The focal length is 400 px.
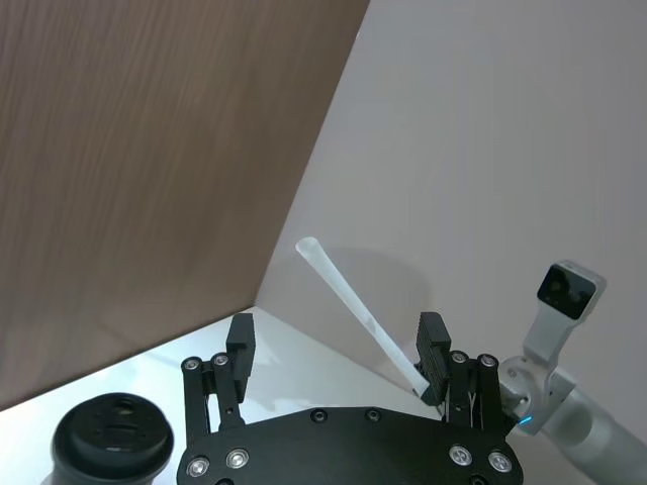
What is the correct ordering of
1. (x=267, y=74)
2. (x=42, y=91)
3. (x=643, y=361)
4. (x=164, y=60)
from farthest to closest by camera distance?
1. (x=643, y=361)
2. (x=267, y=74)
3. (x=164, y=60)
4. (x=42, y=91)

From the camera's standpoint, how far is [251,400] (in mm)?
590

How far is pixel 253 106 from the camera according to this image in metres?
0.571

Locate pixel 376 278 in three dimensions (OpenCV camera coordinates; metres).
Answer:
(0.110, 0.069, 0.809)

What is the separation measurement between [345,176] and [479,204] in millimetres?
259

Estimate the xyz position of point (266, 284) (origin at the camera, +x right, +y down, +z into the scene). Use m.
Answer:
(-0.126, 0.090, 0.897)

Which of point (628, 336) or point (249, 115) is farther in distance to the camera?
point (628, 336)

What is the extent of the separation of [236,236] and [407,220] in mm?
325

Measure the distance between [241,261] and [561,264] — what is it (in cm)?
55.0

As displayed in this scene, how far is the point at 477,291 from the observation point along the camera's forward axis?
73.9cm

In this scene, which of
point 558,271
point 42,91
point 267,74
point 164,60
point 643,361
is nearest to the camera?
point 42,91

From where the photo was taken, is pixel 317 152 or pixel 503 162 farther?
pixel 317 152

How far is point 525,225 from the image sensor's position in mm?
691

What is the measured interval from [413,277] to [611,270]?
32.5cm

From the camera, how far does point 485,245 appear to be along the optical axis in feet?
2.365

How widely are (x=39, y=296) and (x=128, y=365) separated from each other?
0.653 ft

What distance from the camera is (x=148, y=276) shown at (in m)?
0.536

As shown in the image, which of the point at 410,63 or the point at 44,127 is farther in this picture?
the point at 410,63

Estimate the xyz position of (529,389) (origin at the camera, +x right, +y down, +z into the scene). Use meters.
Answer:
(0.202, 0.142, 0.385)

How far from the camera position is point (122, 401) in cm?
34.3

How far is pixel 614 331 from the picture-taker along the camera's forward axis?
66.1 cm

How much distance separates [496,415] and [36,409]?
1.606 feet

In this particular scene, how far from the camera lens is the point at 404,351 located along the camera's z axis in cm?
80.9
